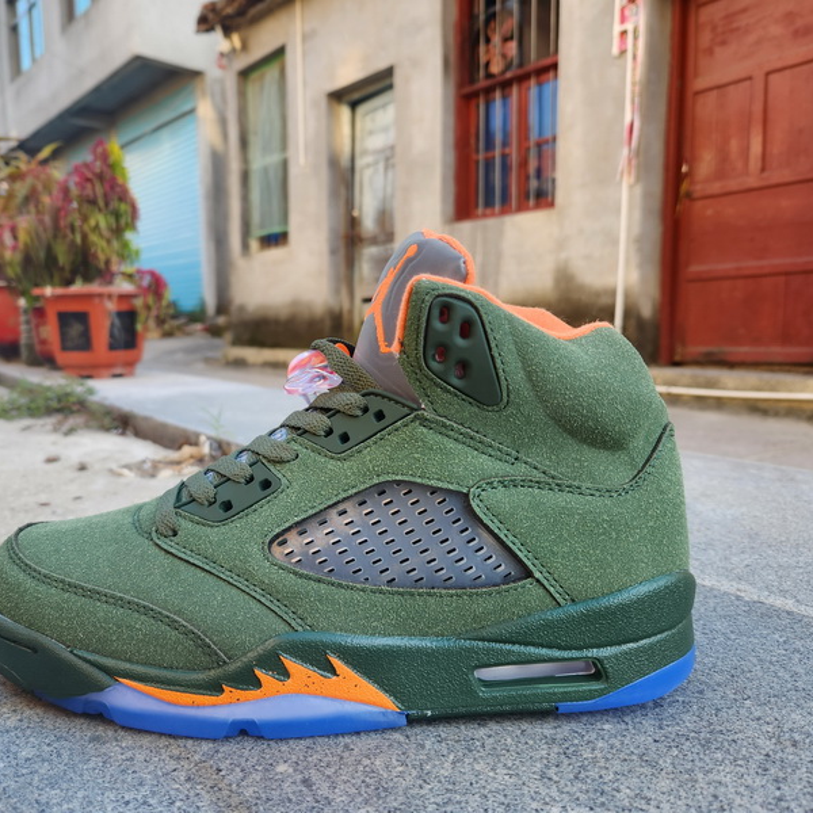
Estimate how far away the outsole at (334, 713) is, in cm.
31.6
